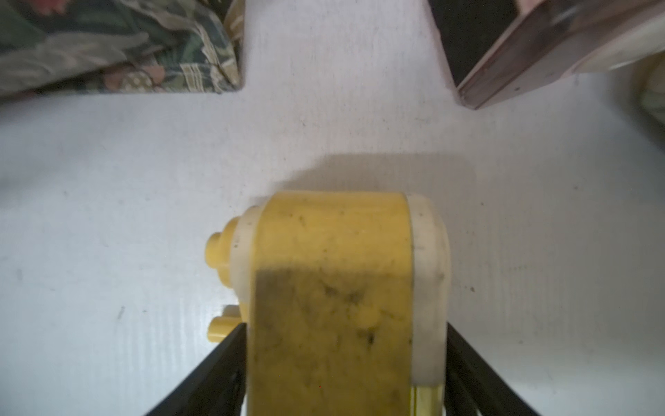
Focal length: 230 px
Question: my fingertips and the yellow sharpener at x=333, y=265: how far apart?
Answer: Approx. 42 mm.

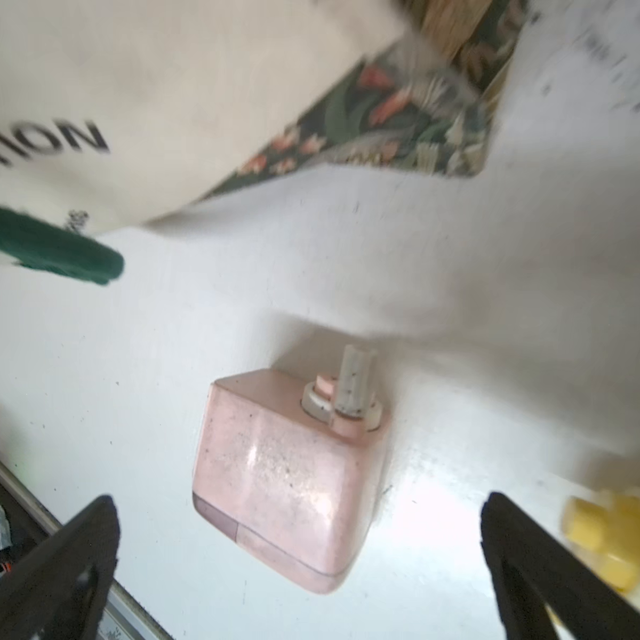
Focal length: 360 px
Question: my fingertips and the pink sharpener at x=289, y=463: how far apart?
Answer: Approx. 44 mm.

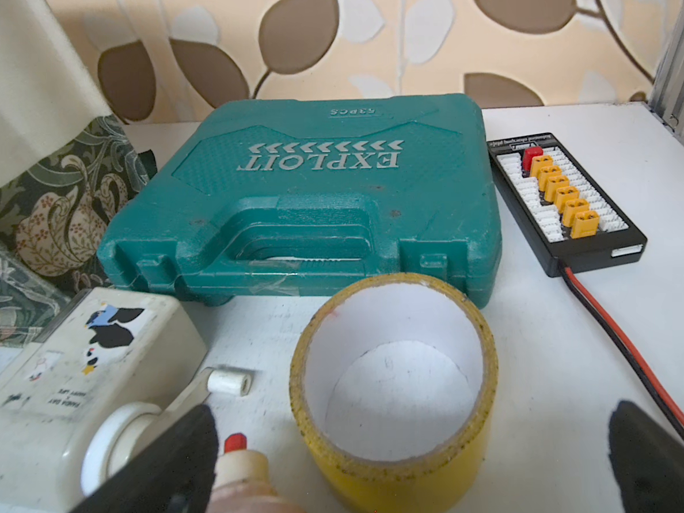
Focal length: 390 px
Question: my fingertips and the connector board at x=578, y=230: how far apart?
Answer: Approx. 214 mm.

